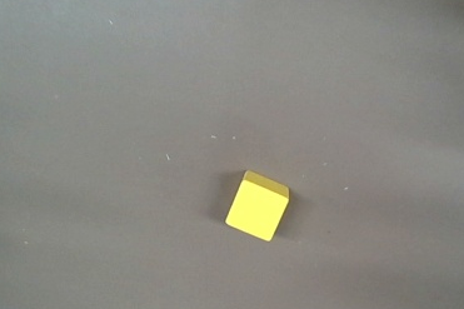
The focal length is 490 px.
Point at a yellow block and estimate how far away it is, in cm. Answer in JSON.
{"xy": [260, 199], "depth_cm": 47.6}
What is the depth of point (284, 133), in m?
0.51
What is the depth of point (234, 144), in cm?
51.0
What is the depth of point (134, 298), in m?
0.56
